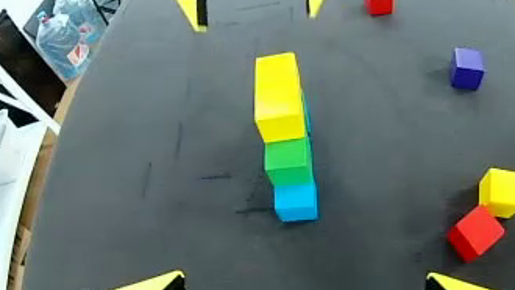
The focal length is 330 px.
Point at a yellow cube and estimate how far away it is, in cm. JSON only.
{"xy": [280, 119], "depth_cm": 21.8}
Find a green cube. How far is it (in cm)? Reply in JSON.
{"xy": [286, 158], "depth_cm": 23.1}
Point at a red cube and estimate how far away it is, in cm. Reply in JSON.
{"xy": [478, 229], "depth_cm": 21.4}
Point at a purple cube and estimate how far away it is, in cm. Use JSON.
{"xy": [467, 69], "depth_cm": 29.1}
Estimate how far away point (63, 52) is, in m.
1.549
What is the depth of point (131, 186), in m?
0.312
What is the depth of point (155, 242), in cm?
27.7
